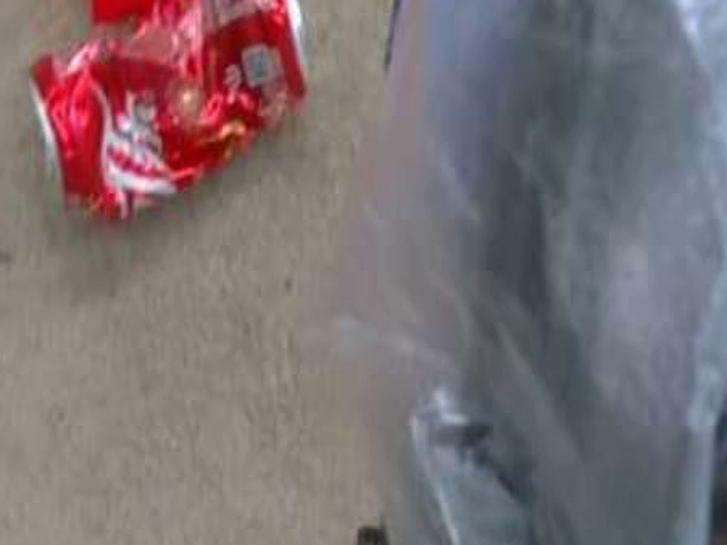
Estimate the actual length of the crushed red can at (144, 110). Give it in cm. Format: JSON
=> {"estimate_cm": 12.8}
